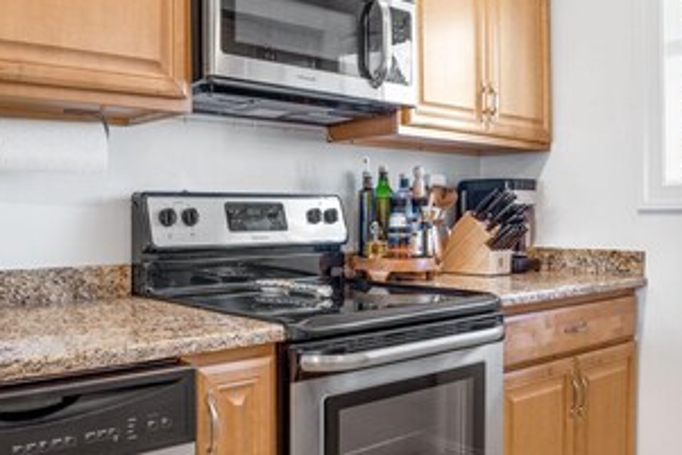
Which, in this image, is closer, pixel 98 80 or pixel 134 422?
pixel 134 422

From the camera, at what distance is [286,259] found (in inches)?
81.9

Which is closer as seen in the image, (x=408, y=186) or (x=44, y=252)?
(x=44, y=252)

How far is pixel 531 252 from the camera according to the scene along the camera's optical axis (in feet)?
9.68

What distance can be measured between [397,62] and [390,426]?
1.04 metres

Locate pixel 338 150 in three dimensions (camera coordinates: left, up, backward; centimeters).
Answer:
(2, 27, -241)

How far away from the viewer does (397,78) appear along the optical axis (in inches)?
80.8

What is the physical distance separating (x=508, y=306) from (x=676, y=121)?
45.2 inches

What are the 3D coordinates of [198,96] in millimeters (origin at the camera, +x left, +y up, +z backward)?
(389, 354, -1752)

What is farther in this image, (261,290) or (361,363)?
(261,290)

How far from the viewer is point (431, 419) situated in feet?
5.81

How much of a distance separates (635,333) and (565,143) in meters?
0.76

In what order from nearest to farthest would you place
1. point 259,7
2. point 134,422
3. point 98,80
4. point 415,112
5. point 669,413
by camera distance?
point 134,422 < point 98,80 < point 259,7 < point 415,112 < point 669,413

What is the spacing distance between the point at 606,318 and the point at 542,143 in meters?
0.72

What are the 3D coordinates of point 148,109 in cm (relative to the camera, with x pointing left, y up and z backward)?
(47, 29, -156)

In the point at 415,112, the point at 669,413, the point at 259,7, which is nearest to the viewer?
the point at 259,7

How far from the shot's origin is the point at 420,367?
1667mm

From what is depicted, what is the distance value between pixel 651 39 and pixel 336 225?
53.2 inches

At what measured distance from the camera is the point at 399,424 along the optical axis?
5.55 ft

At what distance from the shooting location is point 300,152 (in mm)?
2281

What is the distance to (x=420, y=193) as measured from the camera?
239 centimetres

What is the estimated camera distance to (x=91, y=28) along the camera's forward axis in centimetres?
140

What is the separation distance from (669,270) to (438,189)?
2.71ft
